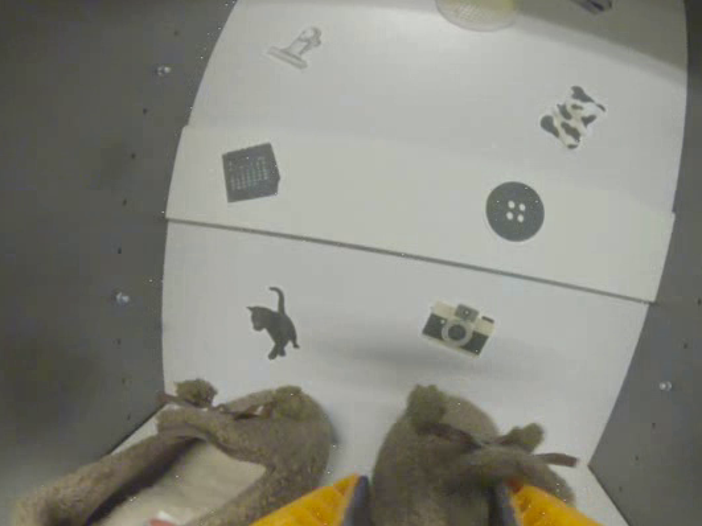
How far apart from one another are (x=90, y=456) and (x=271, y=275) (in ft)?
0.609

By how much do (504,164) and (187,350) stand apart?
0.266 m

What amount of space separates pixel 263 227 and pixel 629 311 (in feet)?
0.847

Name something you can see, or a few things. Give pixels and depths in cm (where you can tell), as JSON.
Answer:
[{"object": "pale floor panel", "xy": [391, 280], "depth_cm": 27.6}, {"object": "cabinet", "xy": [9, 268]}]

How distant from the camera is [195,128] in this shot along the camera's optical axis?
28.4 centimetres

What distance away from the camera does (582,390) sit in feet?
0.863

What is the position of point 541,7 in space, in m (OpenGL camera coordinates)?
(0.125, 0.228, -0.247)

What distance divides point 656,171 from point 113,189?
34.8cm

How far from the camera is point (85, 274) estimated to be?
0.693ft

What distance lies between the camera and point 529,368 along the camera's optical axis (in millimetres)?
268

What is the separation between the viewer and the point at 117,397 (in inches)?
9.83

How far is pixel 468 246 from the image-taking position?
0.266 m

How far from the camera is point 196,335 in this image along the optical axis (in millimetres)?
299

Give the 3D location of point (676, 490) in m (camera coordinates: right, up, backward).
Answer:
(0.185, -0.148, -0.164)

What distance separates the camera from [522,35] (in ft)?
0.824
